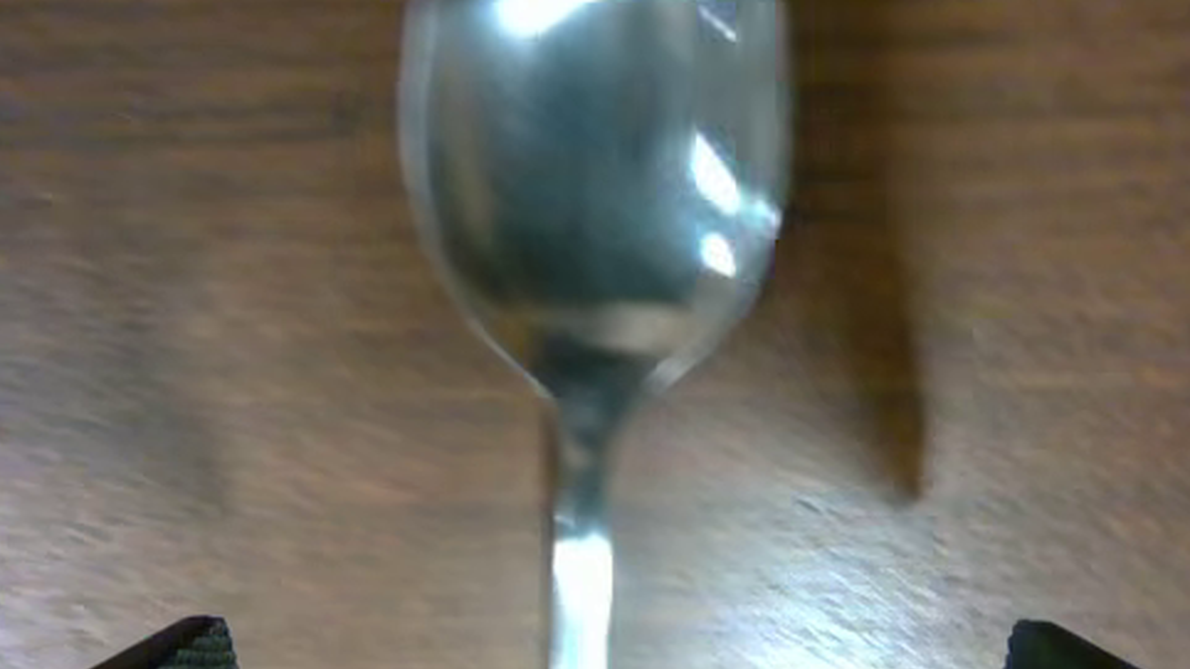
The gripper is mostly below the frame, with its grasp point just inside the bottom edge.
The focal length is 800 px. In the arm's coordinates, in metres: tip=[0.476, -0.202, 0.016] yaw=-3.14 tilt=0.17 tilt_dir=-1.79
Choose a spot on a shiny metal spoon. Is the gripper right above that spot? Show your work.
Shiny metal spoon: at (593, 50)
Where the gripper would land: (604, 567)
Gap right in the picture ≈ -0.002 m
Gap up in the picture ≈ 0.069 m
Picture right, in the arm's axes = (cos(yaw), sin(yaw)) = (cos(-3.14), sin(-3.14)) = (-1.000, -0.002)
Picture up, in the arm's axes = (-sin(yaw), cos(yaw)) = (0.002, -1.000)
Move = gap right * picture right + gap up * picture up = -0.002 * (-1.000, -0.002) + 0.069 * (0.002, -1.000) = (0.002, -0.069) m
Goal = tip + move = (0.476, -0.202) + (0.002, -0.069) = (0.478, -0.271) m
Distance to move = sqrt(0.002^2 + (-0.069)^2) = 0.069 m
Lined up (within 0.02 m)? 0.069 >= 0.02, so no
